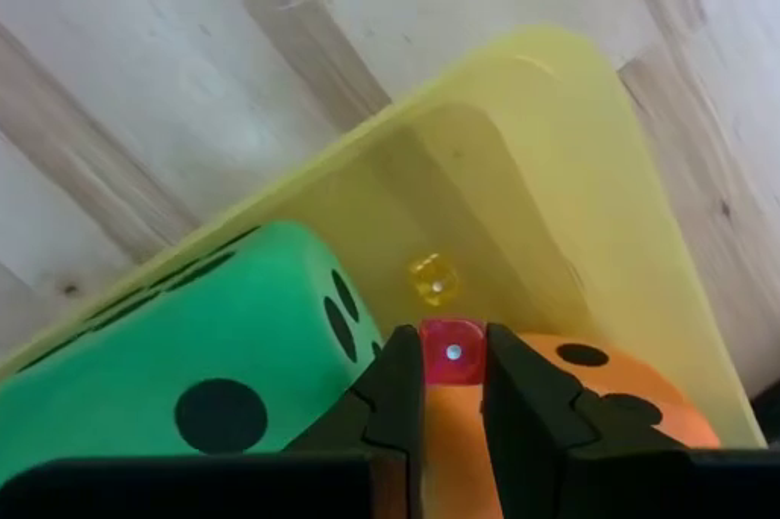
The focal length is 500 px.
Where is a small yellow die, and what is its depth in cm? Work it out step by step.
Location: (436, 279)
Edge pixels: (424, 258), (445, 302)
Span in the image = √((445 − 424)² + (302 − 258)²) = 49 px
True span ≈ 1.8 cm
Distance from the camera = focal length × true span / span in the image = 500 × 1.8 / 49 = 18.4 cm
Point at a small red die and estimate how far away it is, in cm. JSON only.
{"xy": [452, 352], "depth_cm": 10.5}
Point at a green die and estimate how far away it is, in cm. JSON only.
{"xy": [160, 378], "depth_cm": 9.9}
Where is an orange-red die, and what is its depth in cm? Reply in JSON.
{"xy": [544, 405], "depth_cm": 7.2}
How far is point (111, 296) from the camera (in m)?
0.164
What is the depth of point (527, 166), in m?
0.170
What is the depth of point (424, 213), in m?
0.171
